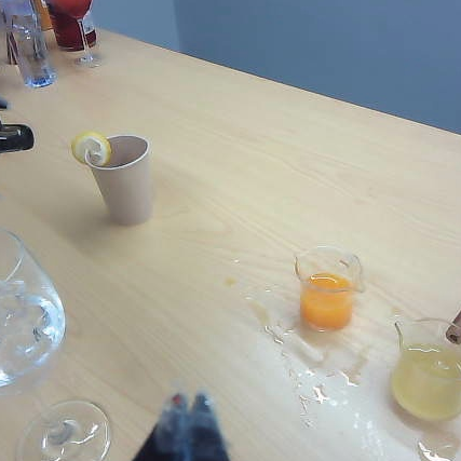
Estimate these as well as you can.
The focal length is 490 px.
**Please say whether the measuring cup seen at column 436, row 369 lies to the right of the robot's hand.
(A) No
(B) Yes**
(B)

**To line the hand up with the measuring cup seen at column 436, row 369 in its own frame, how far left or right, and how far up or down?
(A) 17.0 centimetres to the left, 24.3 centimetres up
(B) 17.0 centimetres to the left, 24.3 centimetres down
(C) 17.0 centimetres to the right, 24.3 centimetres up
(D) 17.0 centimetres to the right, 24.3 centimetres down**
(D)

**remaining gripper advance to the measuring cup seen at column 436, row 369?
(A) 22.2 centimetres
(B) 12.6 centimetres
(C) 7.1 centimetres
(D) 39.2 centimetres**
(A)

